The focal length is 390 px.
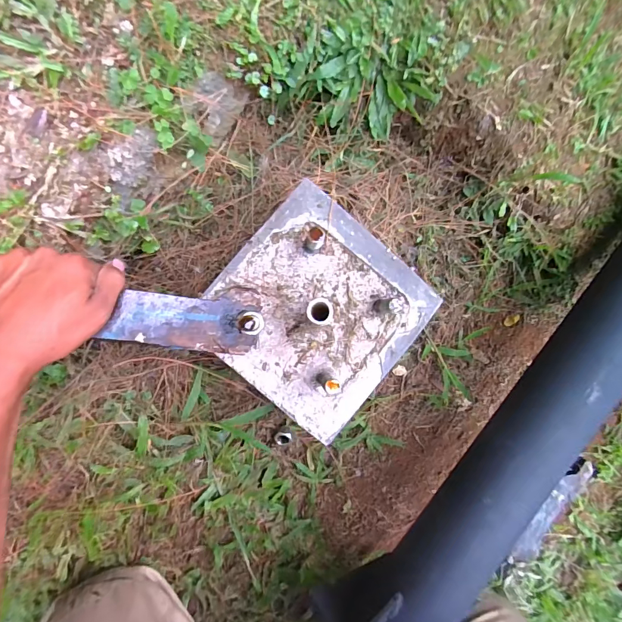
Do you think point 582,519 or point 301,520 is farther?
point 582,519

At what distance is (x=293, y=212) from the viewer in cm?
41.0

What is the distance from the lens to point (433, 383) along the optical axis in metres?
0.55

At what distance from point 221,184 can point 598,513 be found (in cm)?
73.0

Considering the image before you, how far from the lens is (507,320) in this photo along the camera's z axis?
0.57 metres

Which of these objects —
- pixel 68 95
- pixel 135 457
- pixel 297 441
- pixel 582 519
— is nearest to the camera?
pixel 68 95

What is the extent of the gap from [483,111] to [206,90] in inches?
11.96

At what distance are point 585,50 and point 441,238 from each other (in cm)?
25.5

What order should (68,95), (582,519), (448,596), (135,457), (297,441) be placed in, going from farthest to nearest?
(582,519) → (297,441) → (135,457) → (448,596) → (68,95)

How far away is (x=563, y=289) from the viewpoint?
21.53 inches

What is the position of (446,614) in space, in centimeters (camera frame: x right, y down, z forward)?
(14.1, 31.5, 40.5)

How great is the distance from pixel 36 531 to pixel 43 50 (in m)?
0.49

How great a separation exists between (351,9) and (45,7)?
0.28 m

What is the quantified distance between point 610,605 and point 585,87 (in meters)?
0.74

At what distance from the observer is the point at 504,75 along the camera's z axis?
1.436ft

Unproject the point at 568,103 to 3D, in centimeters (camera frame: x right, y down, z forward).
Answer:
(30.2, -24.3, 45.9)

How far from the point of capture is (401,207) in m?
0.55

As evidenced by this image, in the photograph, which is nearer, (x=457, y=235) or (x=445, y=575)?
(x=445, y=575)

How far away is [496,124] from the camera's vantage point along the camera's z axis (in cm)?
44.4

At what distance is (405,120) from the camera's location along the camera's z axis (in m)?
0.50

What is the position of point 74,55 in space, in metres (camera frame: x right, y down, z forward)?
(-0.215, -0.233, 0.356)

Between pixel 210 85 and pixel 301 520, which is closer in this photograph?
pixel 210 85

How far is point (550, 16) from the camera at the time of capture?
438mm
